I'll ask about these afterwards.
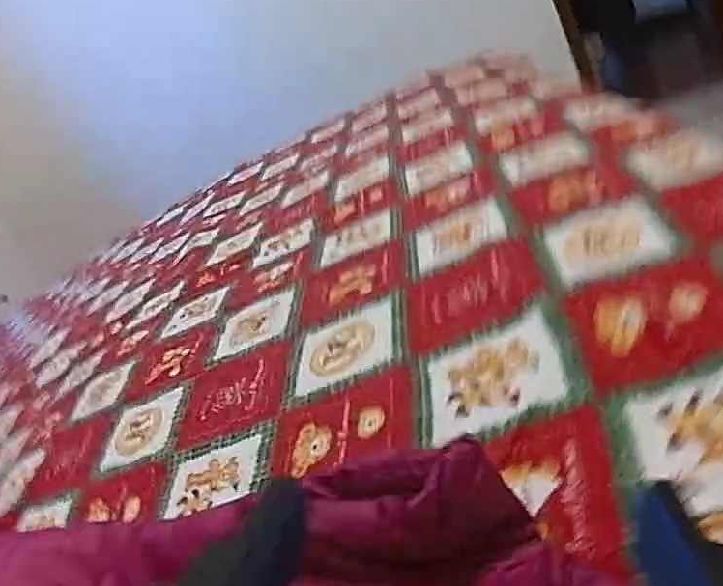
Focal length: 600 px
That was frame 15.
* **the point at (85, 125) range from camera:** 187.3 centimeters
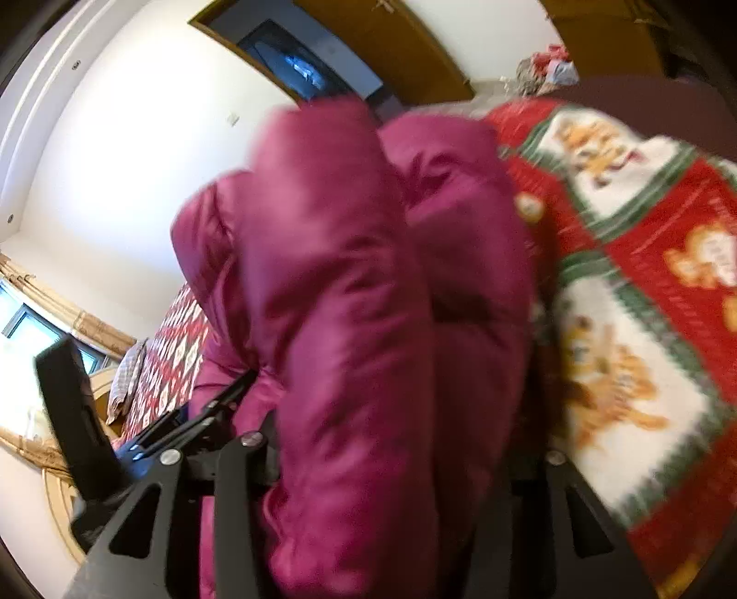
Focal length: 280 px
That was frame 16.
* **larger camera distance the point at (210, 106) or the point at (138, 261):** the point at (138, 261)
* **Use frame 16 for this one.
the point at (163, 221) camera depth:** 163.3 centimeters
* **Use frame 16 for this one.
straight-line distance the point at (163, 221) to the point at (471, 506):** 227.3 centimeters
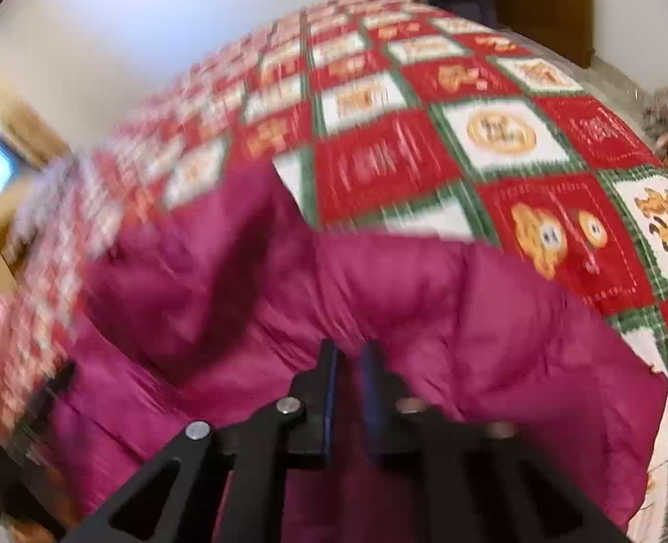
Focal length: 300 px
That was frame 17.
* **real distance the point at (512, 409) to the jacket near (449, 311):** 4.7 centimeters
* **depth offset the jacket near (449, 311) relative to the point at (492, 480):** 6.3 centimeters
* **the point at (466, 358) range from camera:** 10.0 centimeters
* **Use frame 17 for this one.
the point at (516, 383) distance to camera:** 9.1 centimeters
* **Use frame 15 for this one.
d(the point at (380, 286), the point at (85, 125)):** 182.3 centimeters
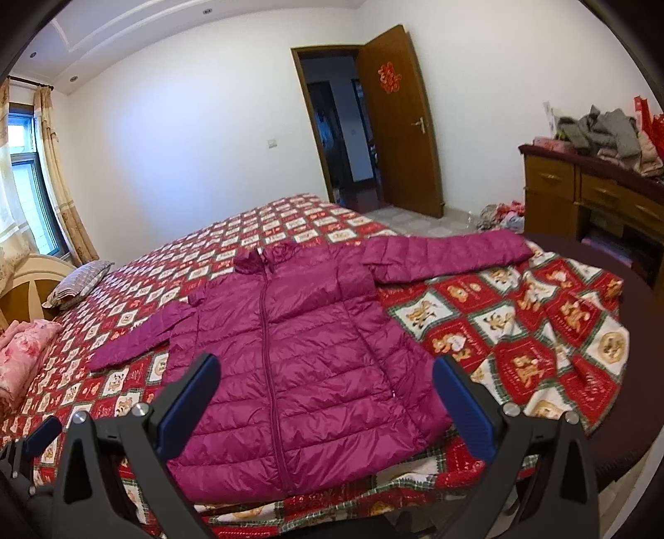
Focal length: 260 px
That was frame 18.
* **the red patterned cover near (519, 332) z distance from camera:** 24.8 centimeters
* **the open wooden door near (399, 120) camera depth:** 190.0 centimeters
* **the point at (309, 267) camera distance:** 49.7 centimeters
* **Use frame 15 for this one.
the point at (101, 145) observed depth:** 190.7 centimeters
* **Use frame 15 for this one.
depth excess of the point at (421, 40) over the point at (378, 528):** 166.2 centimeters
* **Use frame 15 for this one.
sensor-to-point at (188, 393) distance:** 46.2 centimeters
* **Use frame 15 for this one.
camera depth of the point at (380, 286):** 45.3 centimeters
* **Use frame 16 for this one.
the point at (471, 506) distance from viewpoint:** 5.0 centimeters
